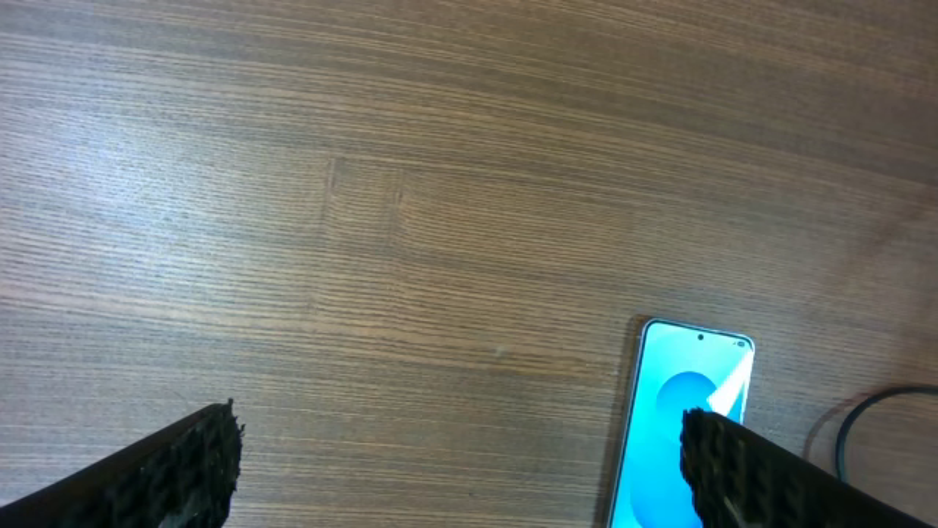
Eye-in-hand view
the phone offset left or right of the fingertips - 5.2 inches to the right.
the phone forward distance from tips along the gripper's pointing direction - 6.0 inches.
